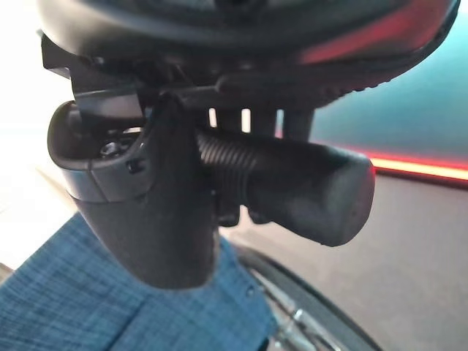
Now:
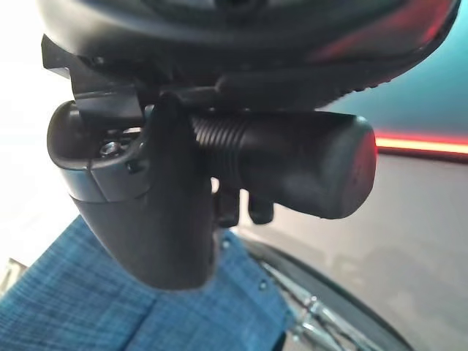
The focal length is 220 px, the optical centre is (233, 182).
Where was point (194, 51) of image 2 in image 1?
on the gripper
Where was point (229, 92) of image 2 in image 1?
on the gripper
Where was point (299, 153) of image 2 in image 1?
moved
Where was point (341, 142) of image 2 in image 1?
moved
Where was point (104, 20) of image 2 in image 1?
on the gripper
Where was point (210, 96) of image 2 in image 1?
on the gripper
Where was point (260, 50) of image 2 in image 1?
on the gripper
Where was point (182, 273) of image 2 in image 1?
on the gripper
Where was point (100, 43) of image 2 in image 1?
on the gripper
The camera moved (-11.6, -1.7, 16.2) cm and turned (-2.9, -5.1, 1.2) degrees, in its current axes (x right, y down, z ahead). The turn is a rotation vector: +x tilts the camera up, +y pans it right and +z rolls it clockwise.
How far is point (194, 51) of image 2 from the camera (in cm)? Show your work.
Same point in image 1: it moves with the camera, so can't triangulate
Estimated depth ≈ 4.7 cm
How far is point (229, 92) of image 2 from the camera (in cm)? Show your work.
Same point in image 1: it moves with the camera, so can't triangulate
Estimated depth ≈ 6.4 cm
